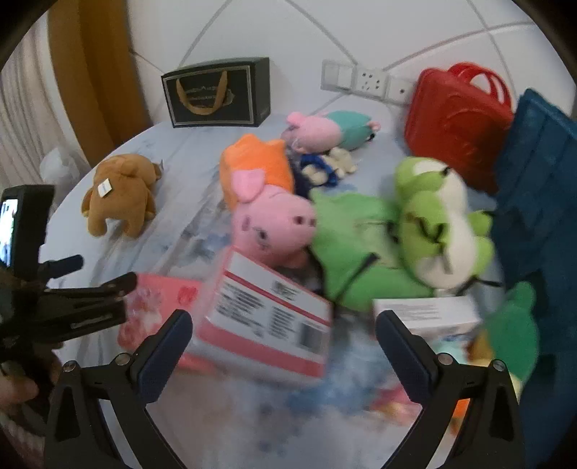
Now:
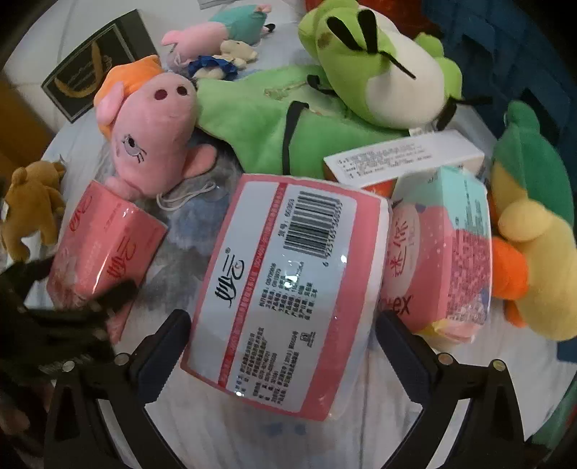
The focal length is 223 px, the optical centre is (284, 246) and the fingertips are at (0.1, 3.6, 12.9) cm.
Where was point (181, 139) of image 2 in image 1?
[296, 250]
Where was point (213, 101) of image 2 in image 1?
[322, 227]
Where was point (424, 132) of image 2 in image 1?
[445, 294]
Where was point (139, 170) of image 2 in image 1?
[258, 254]
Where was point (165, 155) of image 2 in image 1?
[281, 255]
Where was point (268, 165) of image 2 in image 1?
[339, 291]
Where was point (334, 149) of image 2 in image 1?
[381, 294]
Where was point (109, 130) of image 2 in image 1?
[238, 201]
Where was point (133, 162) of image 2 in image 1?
[255, 245]
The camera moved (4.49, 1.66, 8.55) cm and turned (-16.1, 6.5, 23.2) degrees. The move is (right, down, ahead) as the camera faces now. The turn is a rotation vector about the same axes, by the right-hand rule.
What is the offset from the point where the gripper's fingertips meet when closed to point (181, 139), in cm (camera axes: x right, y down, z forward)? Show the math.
Same point in image 1: (296, 250)
Lens distortion: too large to triangulate
Estimated depth: about 12.6 cm
Right of the camera: about -6.9 cm
Down from the camera: about -7.2 cm
From the fingertips = (right, down, depth) - fingertips = (-6.9, -7.2, 12.6) - (0.1, 3.6, 12.9) = (-7.0, -10.8, -0.3) cm
Is that point where the fingertips would close? no
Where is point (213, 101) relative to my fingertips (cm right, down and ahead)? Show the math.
Same point in image 1: (322, 227)
Lens distortion: too large to triangulate
Estimated depth: about 13.2 cm
Right of the camera: about -5.2 cm
Down from the camera: about -10.6 cm
From the fingertips = (right, down, depth) - fingertips = (-5.2, -10.6, 13.2) - (0.1, 3.6, 12.9) = (-5.3, -14.2, 0.3) cm
Is that point where the fingertips would close? no
